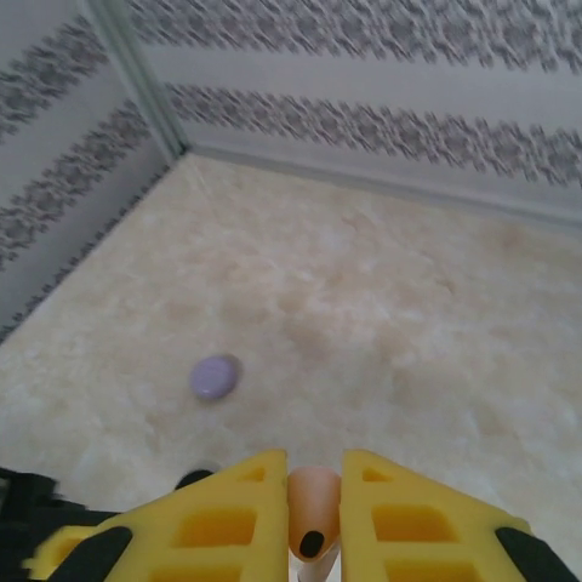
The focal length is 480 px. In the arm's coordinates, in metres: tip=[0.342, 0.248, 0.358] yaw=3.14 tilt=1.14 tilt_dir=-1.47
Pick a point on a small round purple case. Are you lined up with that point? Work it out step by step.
Small round purple case: pixel (214, 376)
Where the gripper would land if lowered straight down: (316, 476)
Offset right in the image ≈ -0.187 m
Offset up in the image ≈ 0.226 m
Image right, in the arm's axes = (cos(yaw), sin(yaw)) = (cos(3.14), sin(3.14)) = (-1.000, 0.002)
Image up, in the arm's axes = (-sin(yaw), cos(yaw)) = (-0.002, -1.000)
Move = offset right × image right + offset up × image up = -0.187 × (-1.000, 0.002) + 0.226 × (-0.002, -1.000) = (0.187, -0.226) m
New position = tip + move = (0.342, 0.248) + (0.187, -0.226) = (0.529, 0.022) m
Length of the move = √(0.187² + (-0.226)²) = 0.293 m
Lined up (within 0.02 m)? 0.293 ≥ 0.02, so no
